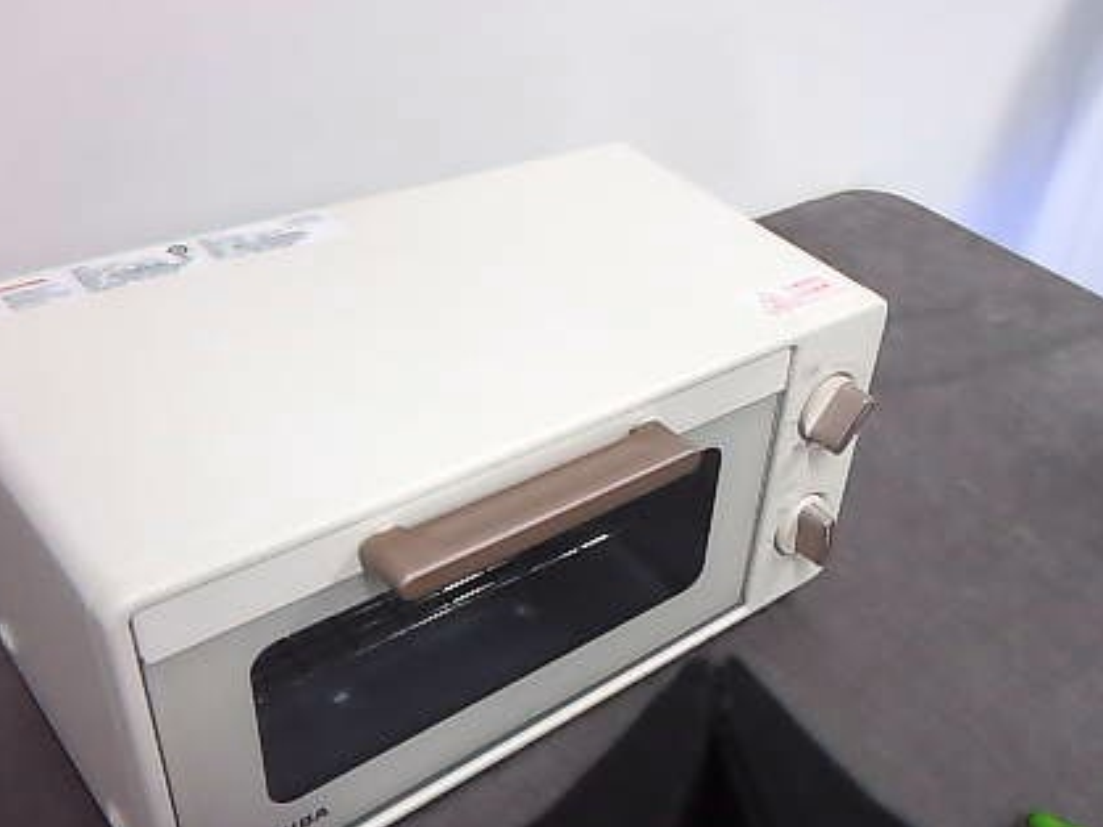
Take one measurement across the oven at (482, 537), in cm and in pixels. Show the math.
Real span: about 26.9 cm
Opposite edges: (294, 213), (584, 712)
Span in the image = sqrt((584 - 294)^2 + (712 - 213)^2) = 577 px
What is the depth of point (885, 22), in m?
1.092
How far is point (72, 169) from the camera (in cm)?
66.2
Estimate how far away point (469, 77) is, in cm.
81.3
